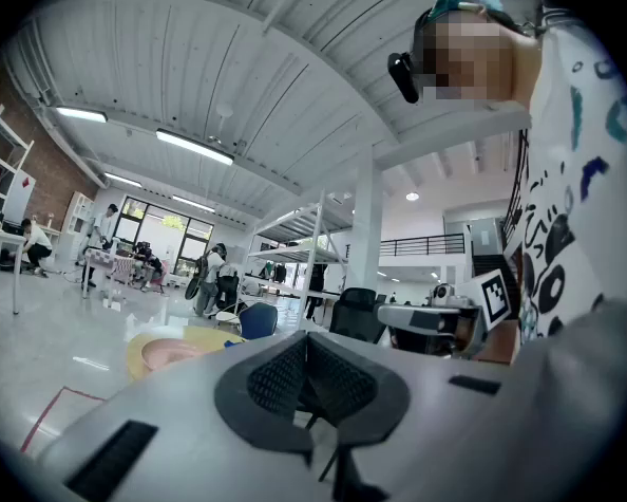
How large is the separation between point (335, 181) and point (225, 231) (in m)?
4.476

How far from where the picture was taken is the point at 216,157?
193.2 centimetres

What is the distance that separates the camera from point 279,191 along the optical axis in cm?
349.8

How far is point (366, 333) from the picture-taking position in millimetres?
1234

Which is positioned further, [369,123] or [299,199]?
[299,199]

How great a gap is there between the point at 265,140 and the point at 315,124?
807 millimetres

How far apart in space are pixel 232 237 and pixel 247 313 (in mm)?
4568

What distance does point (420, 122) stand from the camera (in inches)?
53.57

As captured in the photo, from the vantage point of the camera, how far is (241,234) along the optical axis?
556.9cm

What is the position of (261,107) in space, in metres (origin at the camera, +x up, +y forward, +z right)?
(1.773, 1.511, -0.614)

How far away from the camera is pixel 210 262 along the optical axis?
274.3 cm

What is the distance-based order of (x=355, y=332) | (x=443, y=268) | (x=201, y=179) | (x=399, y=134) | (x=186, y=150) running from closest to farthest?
(x=355, y=332) < (x=399, y=134) < (x=186, y=150) < (x=201, y=179) < (x=443, y=268)

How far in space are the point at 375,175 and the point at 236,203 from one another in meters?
3.885

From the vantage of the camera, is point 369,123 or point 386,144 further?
point 386,144

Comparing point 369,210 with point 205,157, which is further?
point 205,157

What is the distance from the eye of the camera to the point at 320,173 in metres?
2.701

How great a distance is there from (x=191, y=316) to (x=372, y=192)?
12.727 ft

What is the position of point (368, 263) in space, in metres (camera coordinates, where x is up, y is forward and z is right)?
(-0.128, 1.580, 0.562)

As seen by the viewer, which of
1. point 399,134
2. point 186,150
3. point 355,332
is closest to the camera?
point 355,332

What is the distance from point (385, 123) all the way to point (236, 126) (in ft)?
6.384

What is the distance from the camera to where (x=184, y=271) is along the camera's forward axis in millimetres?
4516

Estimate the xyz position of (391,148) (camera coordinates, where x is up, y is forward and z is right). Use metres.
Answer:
(1.243, 1.664, 0.955)

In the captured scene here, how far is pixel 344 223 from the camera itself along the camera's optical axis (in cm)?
191.5
